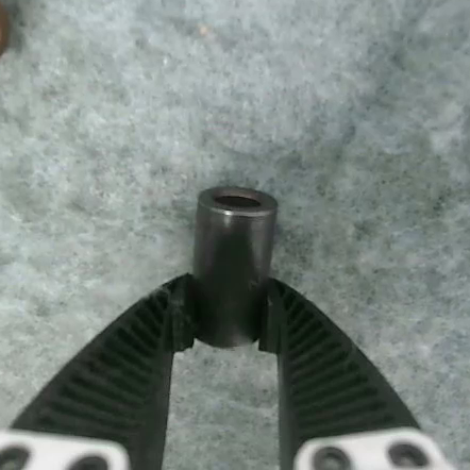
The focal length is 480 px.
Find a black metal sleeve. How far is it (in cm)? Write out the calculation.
Location: (232, 246)
Edges: (226, 346), (238, 186)
Apparent size = sqrt((238 - 226)^2 + (346 - 186)^2) = 160 px
Real size: about 3.9 cm
Depth = focal length * real size / apparent size = 480 * 3.9 / 160 = 11.7 cm
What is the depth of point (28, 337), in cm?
13.0
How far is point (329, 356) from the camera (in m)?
0.098
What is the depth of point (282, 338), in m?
0.105
